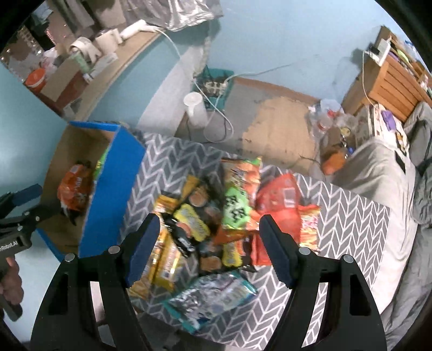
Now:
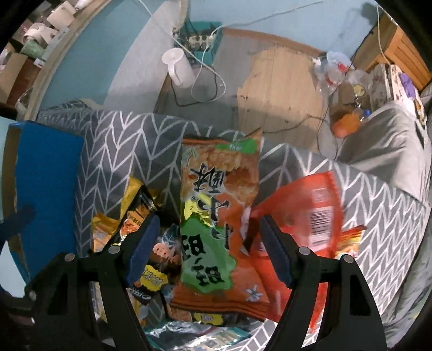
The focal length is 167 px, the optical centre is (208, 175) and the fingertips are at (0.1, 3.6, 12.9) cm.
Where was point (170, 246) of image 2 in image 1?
[214, 210]
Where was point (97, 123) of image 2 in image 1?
[160, 143]
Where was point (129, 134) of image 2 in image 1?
[186, 153]
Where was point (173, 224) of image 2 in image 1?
[216, 200]
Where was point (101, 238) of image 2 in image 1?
[162, 211]
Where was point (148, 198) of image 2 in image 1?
[206, 183]
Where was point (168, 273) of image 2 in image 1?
[210, 229]
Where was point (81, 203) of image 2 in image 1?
[138, 192]
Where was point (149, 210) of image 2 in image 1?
[206, 189]
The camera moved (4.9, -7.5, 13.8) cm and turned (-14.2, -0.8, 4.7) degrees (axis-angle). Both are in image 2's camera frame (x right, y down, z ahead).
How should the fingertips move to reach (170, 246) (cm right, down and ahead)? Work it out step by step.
In image 1: (214, 210)
Lens distortion: small
Corrected for the turn = (214, 210) rotated by (14.2, 0.8, -4.7) degrees = (217, 167)
Parallax in y = 167 - 246 = -79 px
Pixels from centre = 167 - 175 = -8 px
Depth = (focal length × move down - pixels from centre × move ahead) / parallax = (167 × (-7.5) - (-8) × 13.8) / (-79) = (-1252.5 - (-110.4)) / (-79) = -1142.1 / (-79) = 14.5 cm
Right of the camera ≈ -3.5 cm
Down from the camera ≈ 6.6 cm
From the fingertips = (right, down, depth) - fingertips = (-3.5, 6.6, 14.5) - (0.1, 3.6, 12.9) = (-3.6, 3.0, 1.6) cm
Would the fingertips close on that exact spot? no
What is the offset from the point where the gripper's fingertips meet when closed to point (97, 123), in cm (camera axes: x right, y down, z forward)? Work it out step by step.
In image 1: (160, 143)
Lens distortion: too large to triangulate
Depth by eye ≈ 19.8 cm
Right of the camera ≈ -16.3 cm
Down from the camera ≈ -7.6 cm
From the fingertips = (right, down, depth) - fingertips = (-16.3, -7.6, 19.8) - (0.1, 3.6, 12.9) = (-16.4, -11.2, 6.9) cm
Would the fingertips close on that exact spot? no
